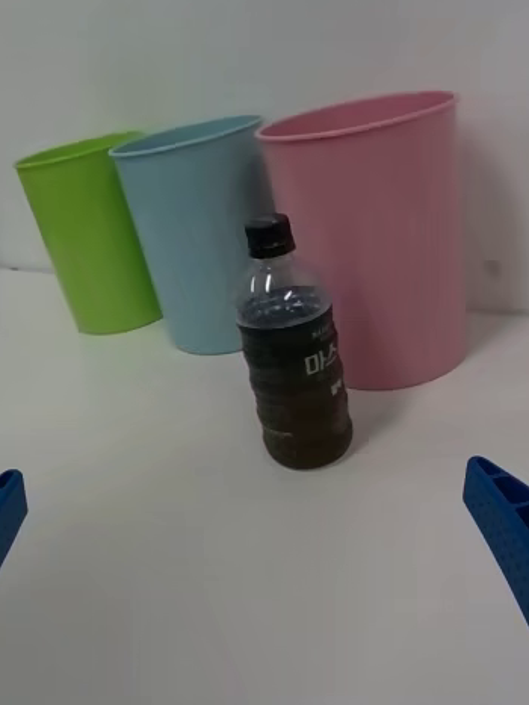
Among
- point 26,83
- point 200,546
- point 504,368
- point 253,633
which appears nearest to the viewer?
point 253,633

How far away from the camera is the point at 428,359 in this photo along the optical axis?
50.7cm

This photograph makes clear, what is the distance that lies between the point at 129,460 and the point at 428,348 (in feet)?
0.875

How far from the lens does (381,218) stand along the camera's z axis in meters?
0.445

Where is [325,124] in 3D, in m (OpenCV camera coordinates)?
(0.058, -0.215, 0.551)

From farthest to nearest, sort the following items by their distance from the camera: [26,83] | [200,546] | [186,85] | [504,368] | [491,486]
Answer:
[26,83] → [186,85] → [504,368] → [200,546] → [491,486]

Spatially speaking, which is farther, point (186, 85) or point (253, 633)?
point (186, 85)

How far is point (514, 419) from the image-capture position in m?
0.451

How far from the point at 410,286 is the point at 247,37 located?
33.3 centimetres

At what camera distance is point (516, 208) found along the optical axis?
54.0cm

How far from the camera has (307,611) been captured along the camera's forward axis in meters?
0.341

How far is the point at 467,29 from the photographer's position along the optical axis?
0.486m

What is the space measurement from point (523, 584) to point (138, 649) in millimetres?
281

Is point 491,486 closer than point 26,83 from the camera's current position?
Yes

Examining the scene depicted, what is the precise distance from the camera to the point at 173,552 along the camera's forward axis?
0.398m

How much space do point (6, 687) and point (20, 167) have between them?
0.536m

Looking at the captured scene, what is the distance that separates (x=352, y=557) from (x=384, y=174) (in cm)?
26.1

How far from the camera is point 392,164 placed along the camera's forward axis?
16.70 inches

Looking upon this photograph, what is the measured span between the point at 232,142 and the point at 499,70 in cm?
23.8

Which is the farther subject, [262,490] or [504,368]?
[504,368]

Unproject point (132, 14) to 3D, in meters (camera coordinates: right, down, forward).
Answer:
(-0.156, -0.398, 0.666)

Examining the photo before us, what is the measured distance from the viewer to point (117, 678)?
0.326 m

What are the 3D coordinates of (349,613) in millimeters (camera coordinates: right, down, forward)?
(46, 142, 335)
